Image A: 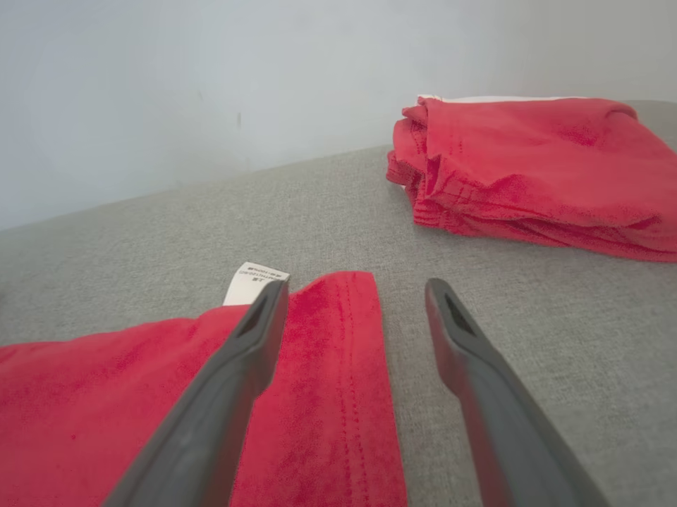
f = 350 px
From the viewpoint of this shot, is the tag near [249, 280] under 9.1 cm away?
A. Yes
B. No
B.
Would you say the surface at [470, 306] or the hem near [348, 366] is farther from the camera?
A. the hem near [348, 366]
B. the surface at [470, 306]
B.
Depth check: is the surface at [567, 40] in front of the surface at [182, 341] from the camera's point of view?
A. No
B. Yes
A.
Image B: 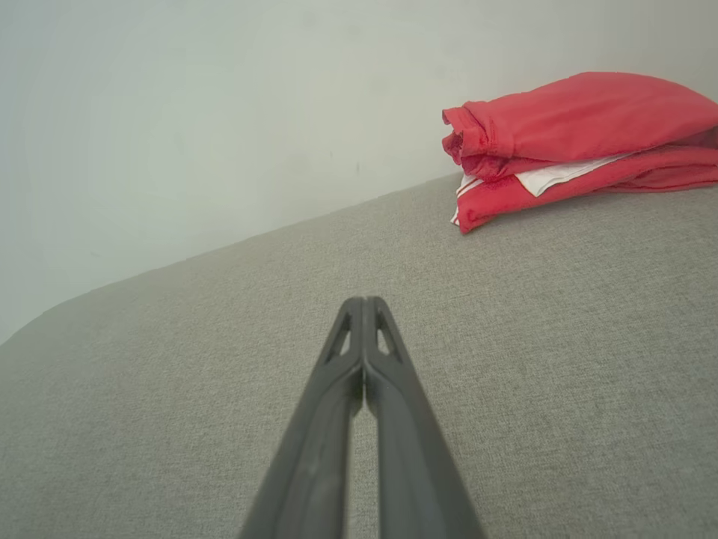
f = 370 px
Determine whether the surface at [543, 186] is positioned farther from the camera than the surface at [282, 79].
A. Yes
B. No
B.
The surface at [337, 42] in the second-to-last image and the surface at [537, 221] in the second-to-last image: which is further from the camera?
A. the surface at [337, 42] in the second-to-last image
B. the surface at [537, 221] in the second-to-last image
A.
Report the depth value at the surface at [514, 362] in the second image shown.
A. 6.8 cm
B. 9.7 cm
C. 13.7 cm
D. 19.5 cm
D.
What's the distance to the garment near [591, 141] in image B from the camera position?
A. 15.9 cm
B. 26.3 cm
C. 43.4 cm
B.
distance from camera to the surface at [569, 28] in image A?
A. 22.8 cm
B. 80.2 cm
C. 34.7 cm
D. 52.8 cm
C.
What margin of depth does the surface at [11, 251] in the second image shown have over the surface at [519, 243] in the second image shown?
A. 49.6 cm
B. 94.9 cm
A.
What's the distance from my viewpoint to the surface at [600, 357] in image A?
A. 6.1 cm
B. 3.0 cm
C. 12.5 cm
C.
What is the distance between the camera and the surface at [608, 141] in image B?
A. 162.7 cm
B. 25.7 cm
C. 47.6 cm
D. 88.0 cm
B.
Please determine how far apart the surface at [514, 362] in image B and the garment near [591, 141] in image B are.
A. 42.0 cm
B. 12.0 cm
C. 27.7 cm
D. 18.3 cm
D.
